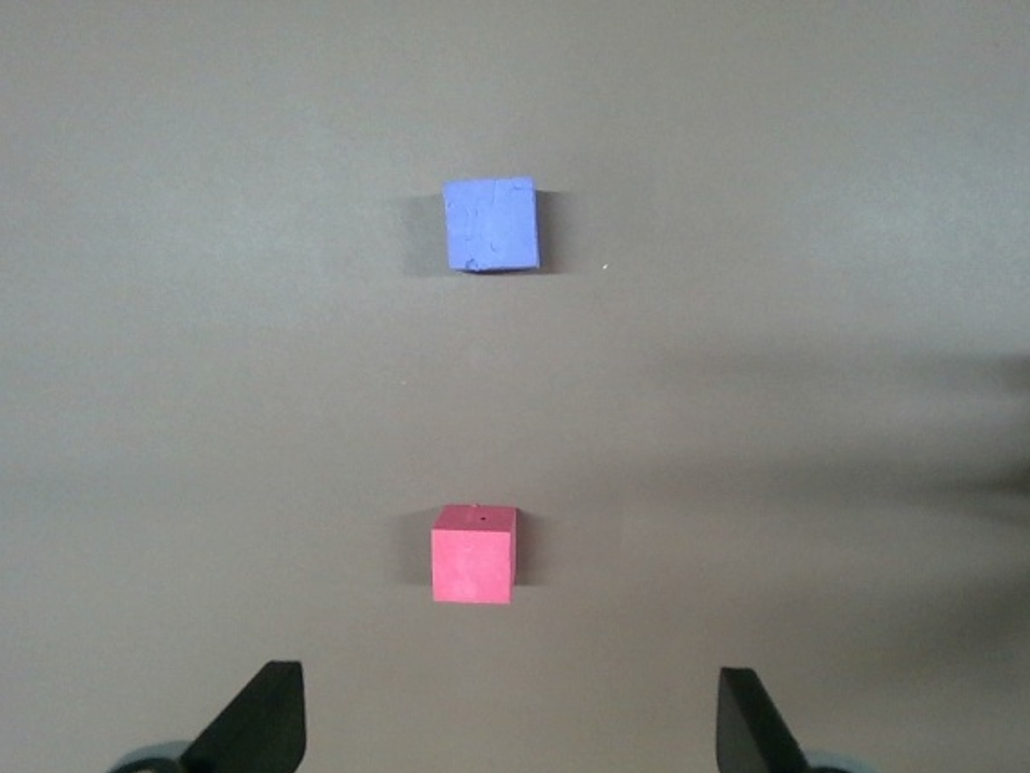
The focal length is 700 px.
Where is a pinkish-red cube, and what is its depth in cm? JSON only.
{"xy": [473, 553], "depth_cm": 53.2}
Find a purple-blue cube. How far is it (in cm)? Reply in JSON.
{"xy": [493, 225], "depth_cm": 48.1}
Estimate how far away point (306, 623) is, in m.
0.612
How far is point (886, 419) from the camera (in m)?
0.564
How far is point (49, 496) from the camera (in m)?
0.588
